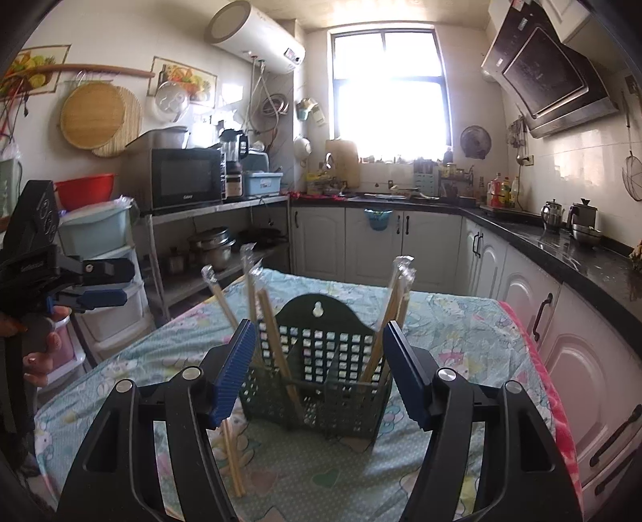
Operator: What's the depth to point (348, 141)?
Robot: 2.04 m
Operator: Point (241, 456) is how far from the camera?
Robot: 0.21 m
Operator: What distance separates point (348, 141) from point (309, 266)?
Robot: 1.19 m
